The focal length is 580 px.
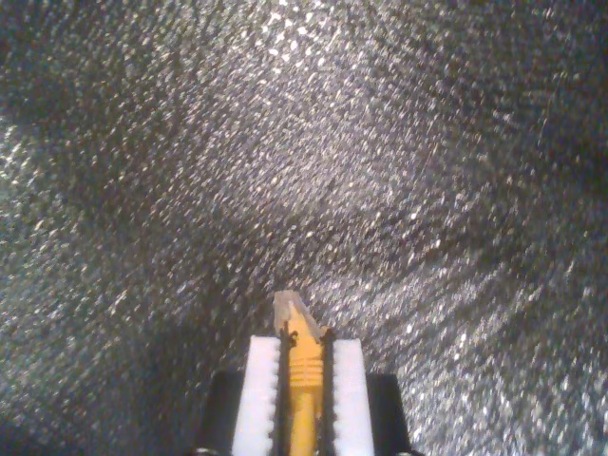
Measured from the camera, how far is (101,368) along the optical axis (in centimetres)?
30.3

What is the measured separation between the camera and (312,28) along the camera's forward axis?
323 millimetres

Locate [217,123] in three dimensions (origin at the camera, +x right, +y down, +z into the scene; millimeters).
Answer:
(-52, -57, 319)

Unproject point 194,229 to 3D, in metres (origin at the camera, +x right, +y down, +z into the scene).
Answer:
(-0.063, 0.002, 0.312)

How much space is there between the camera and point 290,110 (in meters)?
0.32

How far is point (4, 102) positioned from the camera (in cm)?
32.4

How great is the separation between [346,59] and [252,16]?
2.28 inches

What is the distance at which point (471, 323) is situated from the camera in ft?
0.99

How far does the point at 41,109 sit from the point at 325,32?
0.535 feet

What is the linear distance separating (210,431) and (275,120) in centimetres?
18.1

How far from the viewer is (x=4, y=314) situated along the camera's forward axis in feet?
1.01

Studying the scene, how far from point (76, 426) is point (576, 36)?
0.34m

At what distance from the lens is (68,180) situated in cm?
31.8

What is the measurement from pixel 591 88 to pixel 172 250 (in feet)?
0.80

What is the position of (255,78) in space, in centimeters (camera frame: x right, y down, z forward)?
(-3.1, -8.2, 32.1)

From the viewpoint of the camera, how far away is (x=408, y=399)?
0.968 ft

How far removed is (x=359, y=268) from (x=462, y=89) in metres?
0.11

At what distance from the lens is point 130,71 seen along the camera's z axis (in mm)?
323
